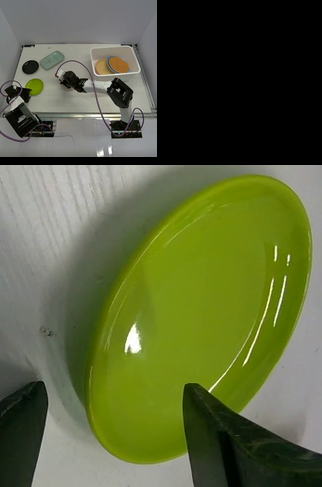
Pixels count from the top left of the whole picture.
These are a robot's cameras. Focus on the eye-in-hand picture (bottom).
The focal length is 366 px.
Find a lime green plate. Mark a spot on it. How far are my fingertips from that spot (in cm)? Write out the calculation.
Where the fingertips would meet: at (112, 390), depth ≈ 14.9 cm
Lime green plate: at (207, 309), depth ≈ 18.7 cm
Ahead = object depth - fingertip depth = 18.7 - 14.9 = 3.8 cm
Right of the fingertips ≈ 4.7 cm
Down from the fingertips ≈ -3.7 cm
Distance = √(ahead² + right² + down²) = √(3.8² + 4.7² + (-3.7)²) = 7.1 cm
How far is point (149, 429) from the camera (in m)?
0.199
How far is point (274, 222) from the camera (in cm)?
17.5
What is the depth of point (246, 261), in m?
0.185
